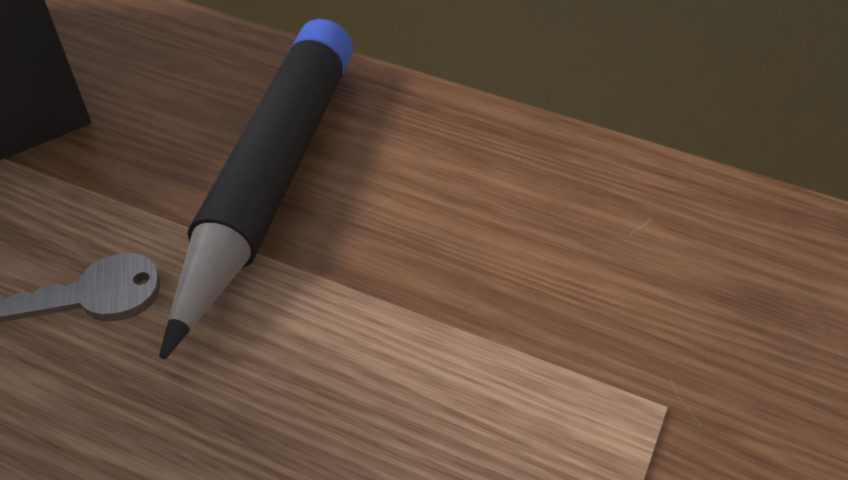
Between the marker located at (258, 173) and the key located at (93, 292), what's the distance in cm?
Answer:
Approximately 4.9 cm.
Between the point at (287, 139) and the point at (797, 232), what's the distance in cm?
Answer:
Approximately 13.5 cm.
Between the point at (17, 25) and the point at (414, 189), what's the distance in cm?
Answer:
Approximately 11.1 cm.
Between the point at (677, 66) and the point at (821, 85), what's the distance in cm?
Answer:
Approximately 21.3 cm.
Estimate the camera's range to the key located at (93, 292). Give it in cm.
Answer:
Approximately 20.5 cm.
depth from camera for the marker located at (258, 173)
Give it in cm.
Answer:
Approximately 21.3 cm.
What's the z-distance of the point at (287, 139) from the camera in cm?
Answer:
Approximately 22.4 cm.
